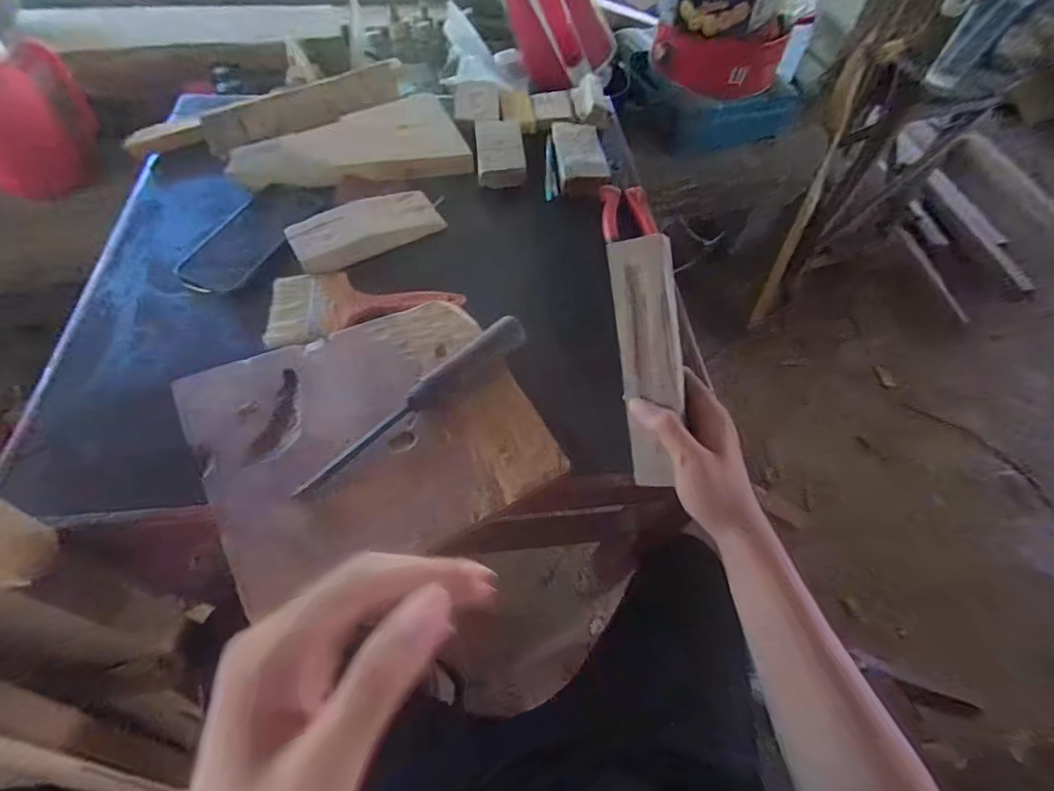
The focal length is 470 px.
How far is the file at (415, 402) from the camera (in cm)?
39.2
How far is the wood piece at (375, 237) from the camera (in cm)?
51.2
